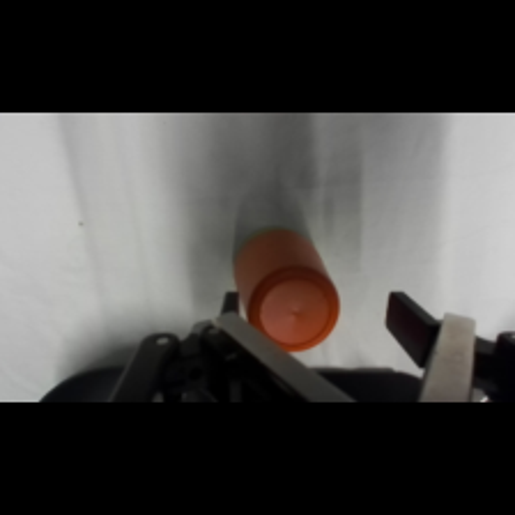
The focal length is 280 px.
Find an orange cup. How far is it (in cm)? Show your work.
Location: (286, 293)
Opposite edges: (246, 308), (325, 271)
Apparent size = sqrt((325 - 246)^2 + (308 - 271)^2) = 87 px
Actual size: about 5.2 cm
Distance from the camera = focal length * actual size / apparent size = 280 * 5.2 / 87 = 16.7 cm
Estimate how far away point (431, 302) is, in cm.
28.2
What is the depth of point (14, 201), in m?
0.236
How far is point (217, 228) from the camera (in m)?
0.252
